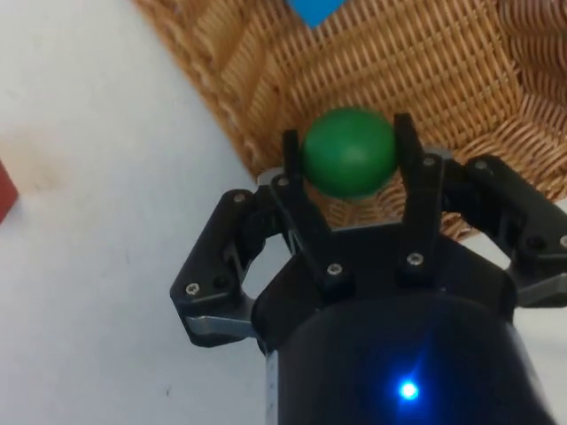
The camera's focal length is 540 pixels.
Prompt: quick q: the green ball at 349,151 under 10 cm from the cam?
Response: no

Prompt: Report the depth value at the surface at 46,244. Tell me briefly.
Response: About 41.5 cm.

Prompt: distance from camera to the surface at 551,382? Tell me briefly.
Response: It's 53.0 cm away.

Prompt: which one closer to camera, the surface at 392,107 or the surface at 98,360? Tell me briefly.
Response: The surface at 392,107.

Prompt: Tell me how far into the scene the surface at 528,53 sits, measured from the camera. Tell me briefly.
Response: Approximately 30.7 cm.

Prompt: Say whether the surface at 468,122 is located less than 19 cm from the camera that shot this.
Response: no

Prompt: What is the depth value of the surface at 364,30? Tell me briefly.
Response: Maybe 30.5 cm.

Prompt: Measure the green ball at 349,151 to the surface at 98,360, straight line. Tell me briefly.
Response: The distance is about 39.0 cm.

